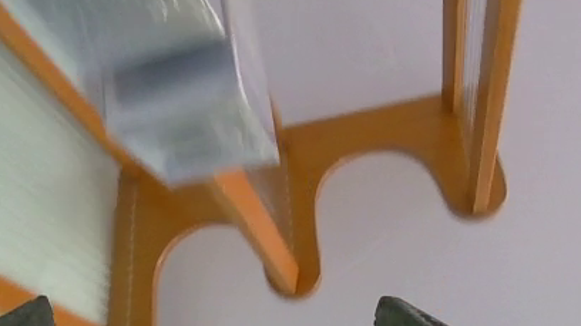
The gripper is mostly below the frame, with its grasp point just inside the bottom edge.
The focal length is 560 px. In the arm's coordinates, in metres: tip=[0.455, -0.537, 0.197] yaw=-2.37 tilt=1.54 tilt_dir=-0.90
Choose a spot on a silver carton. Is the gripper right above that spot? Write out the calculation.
Silver carton: at (135, 34)
Spot straight below the gripper: left of the image
Gap right in the image ≈ -0.062 m, ignoring height (the point only appears right of the landing spot because of the viewpoint)
Gap up in the image ≈ 0.035 m
Image right, in the arm's axes = (cos(yaw), sin(yaw)) = (cos(-2.37), sin(-2.37)) = (-0.717, -0.697)
Image up, in the arm's axes = (-sin(yaw), cos(yaw)) = (0.697, -0.717)
Move = gap right * image right + gap up * image up = -0.062 * (-0.717, -0.697) + 0.035 * (0.697, -0.717) = (0.069, 0.018) m
Target = tip + move = (0.455, -0.537) + (0.069, 0.018) = (0.524, -0.519) m
Length of the move = sqrt(0.069^2 + 0.018^2) = 0.071 m
Lined up (within 0.02 m)? 0.071 >= 0.02, so no
